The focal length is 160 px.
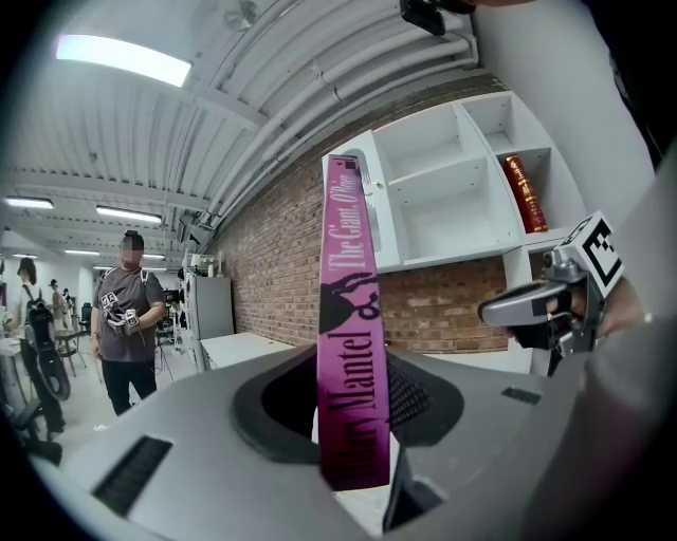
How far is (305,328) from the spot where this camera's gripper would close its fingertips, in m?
1.190

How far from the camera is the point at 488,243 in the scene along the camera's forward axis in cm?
54.5

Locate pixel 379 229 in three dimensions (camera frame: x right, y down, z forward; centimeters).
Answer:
(14.1, -14.7, 56.8)

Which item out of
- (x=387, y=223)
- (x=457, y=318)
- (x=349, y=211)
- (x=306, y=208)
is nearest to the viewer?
(x=349, y=211)

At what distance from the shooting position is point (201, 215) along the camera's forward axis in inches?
84.79

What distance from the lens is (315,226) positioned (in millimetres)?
1165

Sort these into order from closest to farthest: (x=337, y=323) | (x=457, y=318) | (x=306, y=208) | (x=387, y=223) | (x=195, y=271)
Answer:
(x=337, y=323)
(x=387, y=223)
(x=457, y=318)
(x=306, y=208)
(x=195, y=271)

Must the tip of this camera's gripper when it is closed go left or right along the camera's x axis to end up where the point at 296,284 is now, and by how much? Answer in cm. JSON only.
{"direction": "left", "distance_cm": 36.3}

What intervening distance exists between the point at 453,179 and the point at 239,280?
229.2 centimetres

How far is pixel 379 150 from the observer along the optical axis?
61.6cm

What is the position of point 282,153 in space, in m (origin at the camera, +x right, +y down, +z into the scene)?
(-0.542, -1.090, 1.258)

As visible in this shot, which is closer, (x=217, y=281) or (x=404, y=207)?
(x=404, y=207)

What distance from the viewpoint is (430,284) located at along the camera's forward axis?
0.740 metres

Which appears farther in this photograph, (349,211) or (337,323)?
(349,211)

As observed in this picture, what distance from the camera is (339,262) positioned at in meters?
0.102

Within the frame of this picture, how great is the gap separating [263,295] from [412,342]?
1398mm

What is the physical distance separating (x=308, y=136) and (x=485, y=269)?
1.566 metres

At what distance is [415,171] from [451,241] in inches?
15.95

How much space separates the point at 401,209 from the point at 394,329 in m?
0.636

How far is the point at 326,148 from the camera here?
45.25 inches

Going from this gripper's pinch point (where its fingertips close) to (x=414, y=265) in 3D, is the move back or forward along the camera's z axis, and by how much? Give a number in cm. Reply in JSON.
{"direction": "forward", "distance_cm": 48.1}

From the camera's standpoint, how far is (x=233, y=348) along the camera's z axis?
1182mm

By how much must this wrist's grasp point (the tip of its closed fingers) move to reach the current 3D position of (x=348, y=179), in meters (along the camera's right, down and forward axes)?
(-0.001, -0.135, 0.023)

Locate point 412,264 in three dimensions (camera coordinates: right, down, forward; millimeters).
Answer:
(251, -17, 537)

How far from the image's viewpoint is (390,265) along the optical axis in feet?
1.774

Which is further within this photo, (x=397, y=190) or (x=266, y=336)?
(x=266, y=336)

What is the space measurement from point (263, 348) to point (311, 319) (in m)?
0.531
